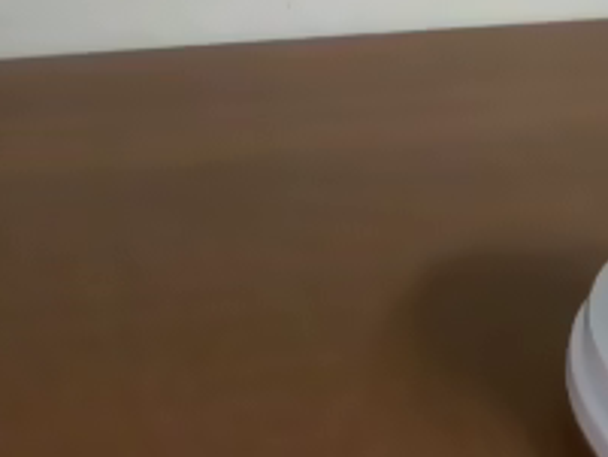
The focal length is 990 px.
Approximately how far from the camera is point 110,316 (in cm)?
38.8

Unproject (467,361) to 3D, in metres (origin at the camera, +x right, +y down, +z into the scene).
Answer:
(0.060, 0.049, 0.368)

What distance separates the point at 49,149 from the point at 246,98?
11.6cm

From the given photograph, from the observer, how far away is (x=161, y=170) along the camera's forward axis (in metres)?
0.487

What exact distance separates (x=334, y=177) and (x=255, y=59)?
0.492 ft

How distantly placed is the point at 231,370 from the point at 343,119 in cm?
20.9

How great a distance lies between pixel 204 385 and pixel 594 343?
0.136m

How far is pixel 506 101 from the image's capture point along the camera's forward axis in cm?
55.3

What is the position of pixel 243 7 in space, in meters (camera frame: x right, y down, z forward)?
(-0.039, -0.140, 0.617)

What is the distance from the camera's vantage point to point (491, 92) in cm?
56.5

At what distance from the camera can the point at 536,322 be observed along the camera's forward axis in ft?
1.270

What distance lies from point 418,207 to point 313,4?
21.8cm

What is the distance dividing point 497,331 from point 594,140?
0.573 feet

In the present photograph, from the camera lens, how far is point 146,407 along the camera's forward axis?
0.346 metres

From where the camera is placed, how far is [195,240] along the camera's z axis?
435mm

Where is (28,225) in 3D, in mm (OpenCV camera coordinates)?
(-125, -2, 443)

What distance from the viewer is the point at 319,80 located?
0.576 meters

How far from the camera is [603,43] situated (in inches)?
24.71
